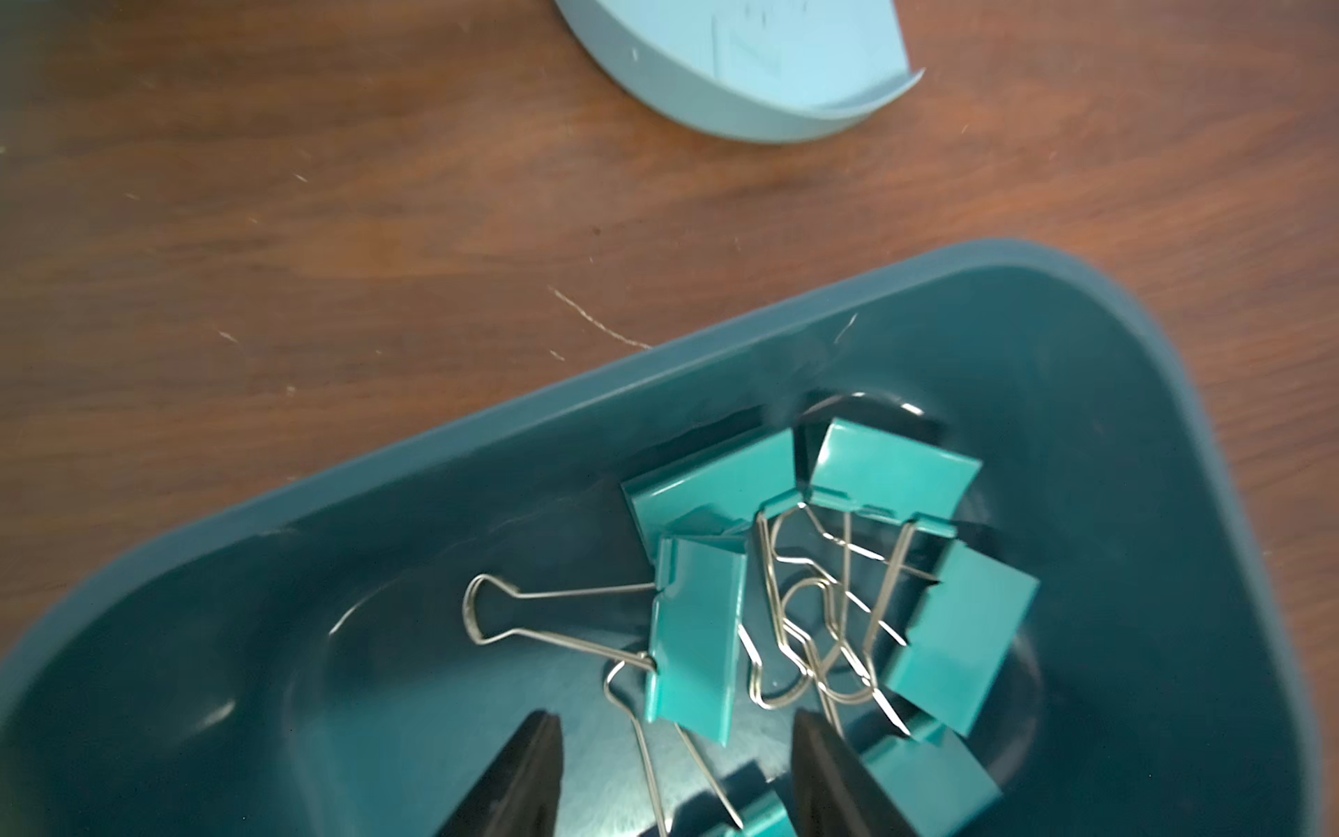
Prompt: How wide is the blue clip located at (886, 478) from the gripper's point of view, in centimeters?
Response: 2.5 centimeters

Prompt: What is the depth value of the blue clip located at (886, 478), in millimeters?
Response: 146 millimeters

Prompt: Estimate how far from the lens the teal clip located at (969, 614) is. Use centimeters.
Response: 14.8 centimeters

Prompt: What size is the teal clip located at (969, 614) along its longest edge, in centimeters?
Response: 5.0 centimeters

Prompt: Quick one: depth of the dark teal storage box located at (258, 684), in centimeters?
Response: 11.2 centimeters

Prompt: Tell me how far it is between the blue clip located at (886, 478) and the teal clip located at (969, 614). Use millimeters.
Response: 49 millimeters

